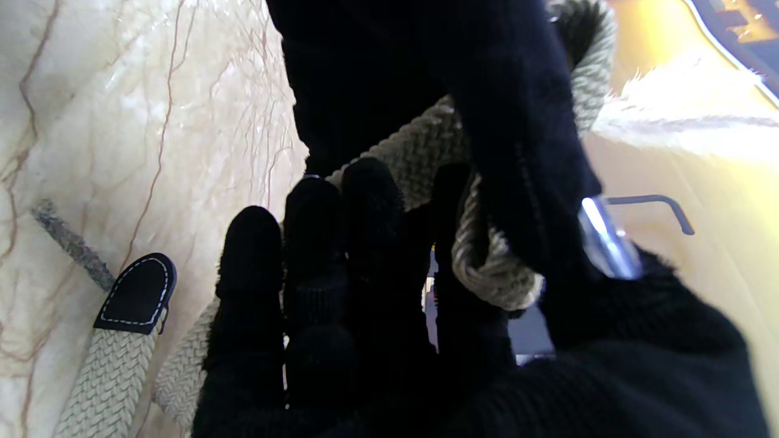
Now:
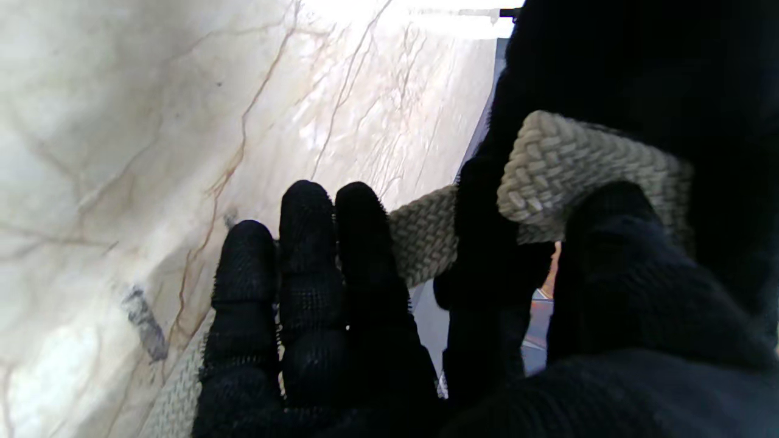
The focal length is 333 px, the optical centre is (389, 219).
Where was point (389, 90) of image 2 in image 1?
[243, 52]
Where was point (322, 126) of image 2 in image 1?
[155, 94]
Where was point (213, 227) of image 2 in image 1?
[17, 225]
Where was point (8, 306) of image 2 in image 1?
out of view
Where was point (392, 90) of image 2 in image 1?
[247, 52]
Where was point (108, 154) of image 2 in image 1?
out of view
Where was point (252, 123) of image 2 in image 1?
[38, 94]
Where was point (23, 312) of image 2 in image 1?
out of view
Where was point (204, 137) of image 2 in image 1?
out of view
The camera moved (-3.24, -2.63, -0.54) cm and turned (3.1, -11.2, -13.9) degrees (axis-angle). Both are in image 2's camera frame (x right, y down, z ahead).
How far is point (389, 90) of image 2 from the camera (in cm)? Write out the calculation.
Match in image 1: (243, 52)
Lens distortion: small
Without the rotation = (243, 52) rotated by (-3.1, 11.2, 13.9) degrees = (355, 61)
Disparity in x = 355 - 389 = -34 px
Pixels from centre = 355 - 389 = -34 px
Depth = (focal length × move right - pixels from centre × move ahead) / disparity = (333 × (-3.24) - (-34) × (-0.54)) / (-34) = (-1078.92 - 18.36) / (-34) = -1097.28 / (-34) = 32.3 cm
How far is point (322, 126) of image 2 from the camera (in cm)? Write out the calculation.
Match in image 1: (155, 94)
Lens distortion: small
Without the rotation = (155, 94) rotated by (-3.1, 11.2, 13.9) degrees = (274, 86)
Disparity in x = 274 - 322 = -48 px
Pixels from centre = 274 - 389 = -115 px
Depth = (focal length × move right - pixels from centre × move ahead) / disparity = (333 × (-3.24) - (-115) × (-0.54)) / (-48) = (-1078.92 - 62.1) / (-48) = -1141.02 / (-48) = 23.8 cm
